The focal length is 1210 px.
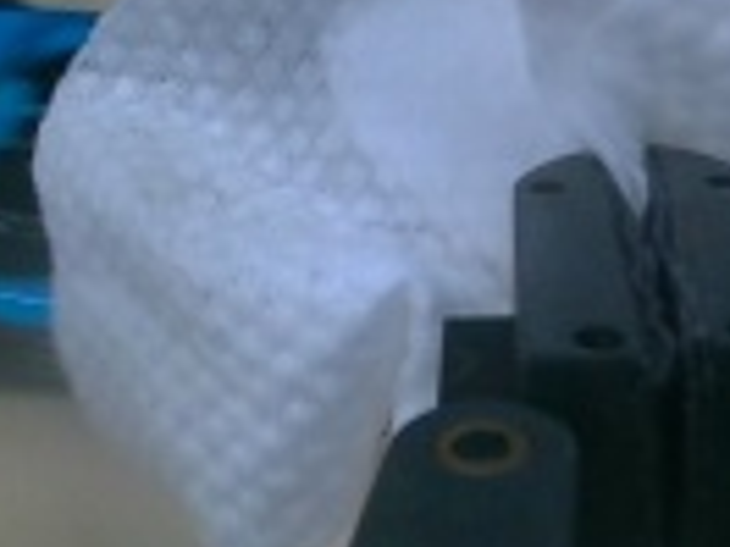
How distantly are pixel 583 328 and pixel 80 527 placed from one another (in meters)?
0.139

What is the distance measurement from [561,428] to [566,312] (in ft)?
0.035

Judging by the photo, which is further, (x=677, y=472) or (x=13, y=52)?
(x=13, y=52)

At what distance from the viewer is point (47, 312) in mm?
188

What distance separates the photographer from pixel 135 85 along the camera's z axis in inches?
4.49

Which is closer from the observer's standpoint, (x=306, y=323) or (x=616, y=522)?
(x=616, y=522)

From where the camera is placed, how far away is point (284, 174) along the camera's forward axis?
106 millimetres

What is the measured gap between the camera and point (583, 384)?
6.8 centimetres

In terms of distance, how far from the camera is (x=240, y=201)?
10.5cm

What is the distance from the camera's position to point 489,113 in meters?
0.100

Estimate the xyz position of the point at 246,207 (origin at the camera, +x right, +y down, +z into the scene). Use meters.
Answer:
(-0.010, -0.006, 0.104)

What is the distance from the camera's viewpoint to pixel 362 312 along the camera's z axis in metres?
0.095

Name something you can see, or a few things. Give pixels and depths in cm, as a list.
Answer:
- white wipe (461,157): 10.0 cm

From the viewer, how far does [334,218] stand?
102 mm

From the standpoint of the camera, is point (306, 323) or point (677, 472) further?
point (306, 323)

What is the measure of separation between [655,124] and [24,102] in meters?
0.139

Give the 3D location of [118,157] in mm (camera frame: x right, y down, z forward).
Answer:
(-21, -10, 109)

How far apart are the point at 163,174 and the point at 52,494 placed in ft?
0.342
